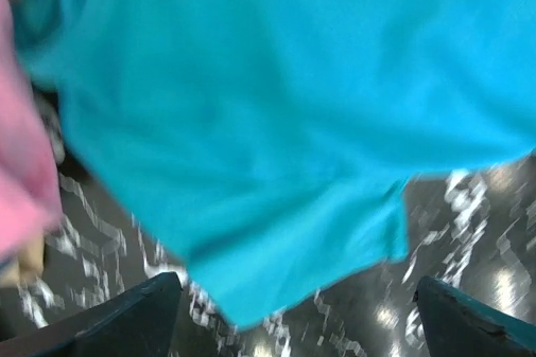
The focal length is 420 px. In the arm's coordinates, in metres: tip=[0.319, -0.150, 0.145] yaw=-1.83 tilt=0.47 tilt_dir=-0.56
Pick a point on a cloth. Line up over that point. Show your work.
Cloth: at (257, 110)
Spot straight below the gripper: (273, 177)
Offset right in the image ≈ -0.009 m
Offset up in the image ≈ 0.042 m
Image right, in the arm's axes = (cos(yaw), sin(yaw)) = (cos(-1.83), sin(-1.83)) = (-0.256, -0.967)
Image up, in the arm's axes = (-sin(yaw), cos(yaw)) = (0.967, -0.256)
Move = offset right × image right + offset up × image up = -0.009 × (-0.256, -0.967) + 0.042 × (0.967, -0.256) = (0.043, -0.002) m
Goal = tip + move = (0.319, -0.150) + (0.043, -0.002) = (0.362, -0.152) m
Length of the move = √(0.043² + (-0.002)²) = 0.043 m
Already lined up (within 0.02 m)? 0.043 ≥ 0.02, so no
